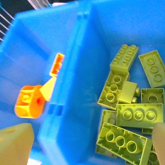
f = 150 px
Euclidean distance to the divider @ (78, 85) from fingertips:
9.6cm
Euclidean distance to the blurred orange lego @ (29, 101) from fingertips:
20.8cm
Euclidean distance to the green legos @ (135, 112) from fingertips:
12.4cm
